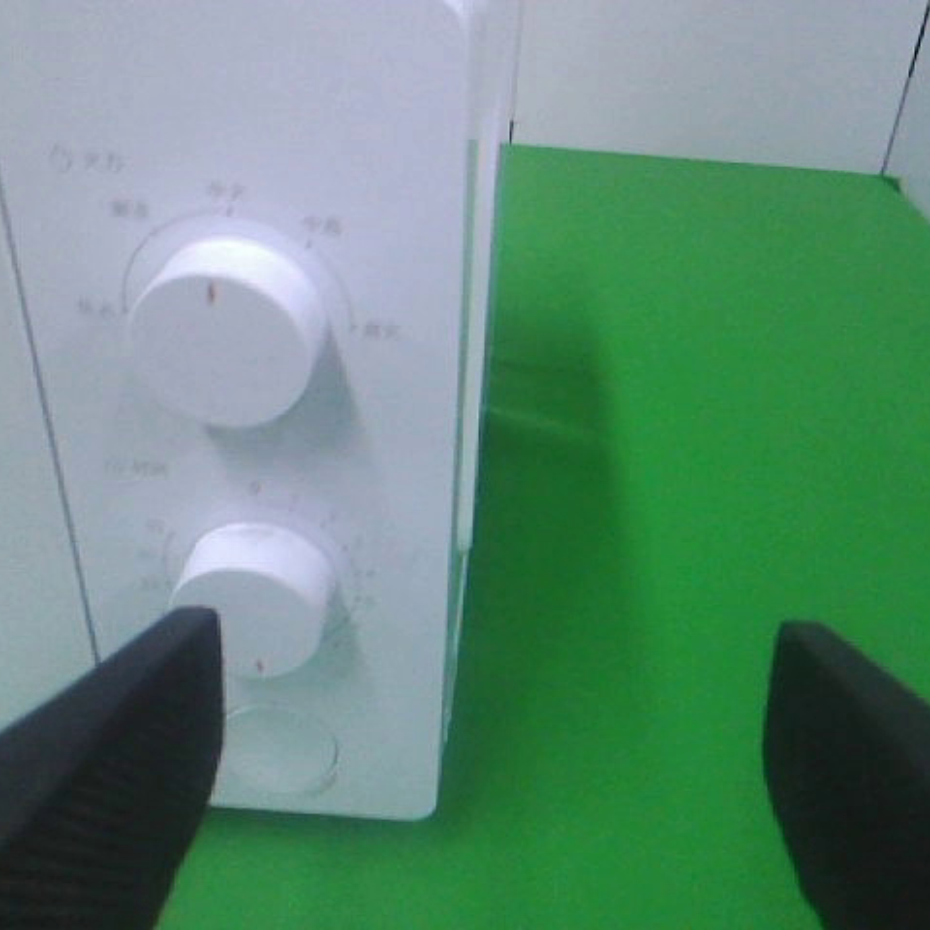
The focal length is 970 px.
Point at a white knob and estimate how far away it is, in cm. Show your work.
Location: (227, 328)
Edge pixels: (141, 295), (313, 366)
Size in the image = √((313 - 141)² + (366 - 295)²) = 186 px
True size ≈ 3.6 cm
Distance = focal length × true size / size in the image = 970 × 3.6 / 186 = 18.8 cm
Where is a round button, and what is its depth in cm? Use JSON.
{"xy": [279, 750], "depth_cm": 27.6}
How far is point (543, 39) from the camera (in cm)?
81.6
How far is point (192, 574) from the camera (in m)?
0.227
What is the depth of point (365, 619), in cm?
25.2
